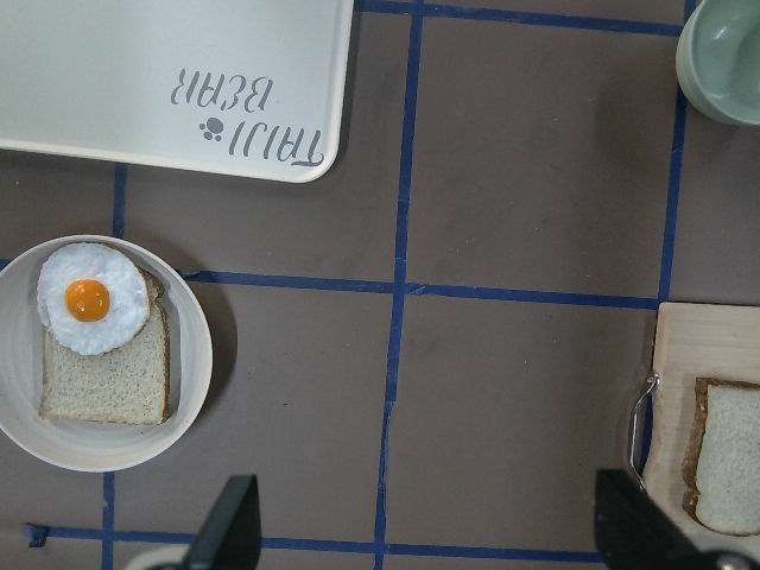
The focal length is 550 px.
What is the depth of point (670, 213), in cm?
48.6
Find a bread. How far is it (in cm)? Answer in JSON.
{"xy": [721, 463], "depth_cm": 48.4}
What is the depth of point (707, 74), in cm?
46.7
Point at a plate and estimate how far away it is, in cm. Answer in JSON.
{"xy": [80, 445], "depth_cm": 47.9}
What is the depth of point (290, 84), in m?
0.467
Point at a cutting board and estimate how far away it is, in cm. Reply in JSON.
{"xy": [710, 341], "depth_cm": 48.7}
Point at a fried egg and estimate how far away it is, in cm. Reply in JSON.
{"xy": [93, 308], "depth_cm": 44.8}
